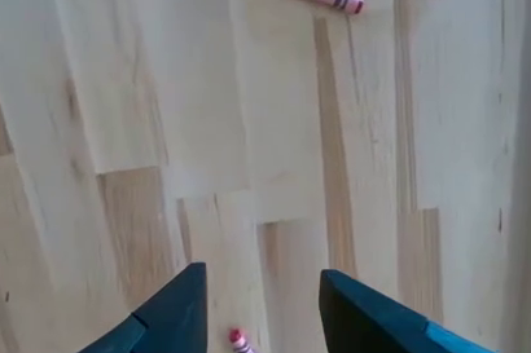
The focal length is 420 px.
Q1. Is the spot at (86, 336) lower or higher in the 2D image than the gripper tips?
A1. The spot at (86, 336) is lower in the 2D image.

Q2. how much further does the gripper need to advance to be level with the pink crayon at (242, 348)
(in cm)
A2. The gripper's remaining advance to be level with the pink crayon at (242, 348) is 14.1 centimetres.

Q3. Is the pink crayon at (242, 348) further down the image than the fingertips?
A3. Yes.

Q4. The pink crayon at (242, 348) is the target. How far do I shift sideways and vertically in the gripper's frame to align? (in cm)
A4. The in-plane displacement from the gripper axis to the pink crayon at (242, 348) amounts to 0.5 centimetres to the left and 13.2 centimetres down.

